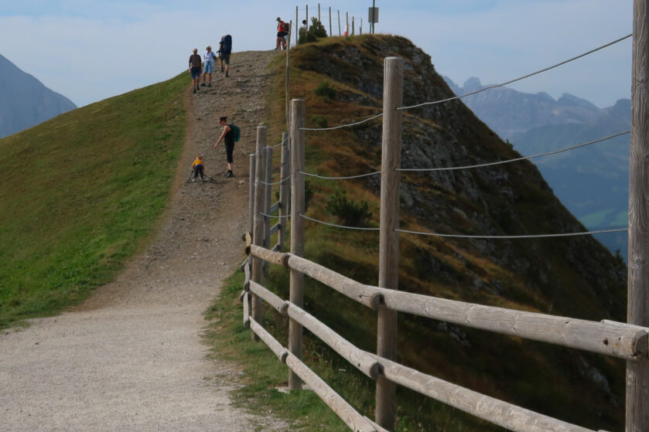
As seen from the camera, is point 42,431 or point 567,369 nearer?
point 42,431

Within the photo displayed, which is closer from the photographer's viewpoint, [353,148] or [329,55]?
[353,148]

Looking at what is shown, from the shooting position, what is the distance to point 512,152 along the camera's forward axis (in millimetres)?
53742

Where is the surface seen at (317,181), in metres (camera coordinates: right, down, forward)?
(-0.25, -1.19, 27.44)

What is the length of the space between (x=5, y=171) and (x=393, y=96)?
3770 cm

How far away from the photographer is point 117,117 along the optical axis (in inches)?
1776

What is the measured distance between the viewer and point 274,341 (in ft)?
38.3

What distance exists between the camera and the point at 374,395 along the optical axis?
1179 centimetres

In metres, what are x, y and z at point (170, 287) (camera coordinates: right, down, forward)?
(-4.21, 1.96, 22.01)

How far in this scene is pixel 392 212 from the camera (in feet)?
25.5

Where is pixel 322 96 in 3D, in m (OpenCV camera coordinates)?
(-0.08, -5.89, 39.82)

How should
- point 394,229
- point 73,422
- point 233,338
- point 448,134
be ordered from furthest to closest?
point 448,134 → point 233,338 → point 73,422 → point 394,229

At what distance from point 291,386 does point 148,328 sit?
22.8ft

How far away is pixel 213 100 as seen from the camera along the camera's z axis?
44.0 meters

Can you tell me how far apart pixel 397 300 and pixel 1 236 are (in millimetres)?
28124

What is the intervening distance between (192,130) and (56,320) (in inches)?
856

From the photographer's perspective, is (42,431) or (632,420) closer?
(632,420)

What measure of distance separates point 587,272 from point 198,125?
2291cm

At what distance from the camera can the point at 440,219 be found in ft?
101

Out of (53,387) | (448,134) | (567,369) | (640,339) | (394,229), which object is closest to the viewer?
(640,339)

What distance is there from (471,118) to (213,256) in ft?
109

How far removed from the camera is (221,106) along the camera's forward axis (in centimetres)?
4277

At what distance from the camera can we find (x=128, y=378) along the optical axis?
11940 mm
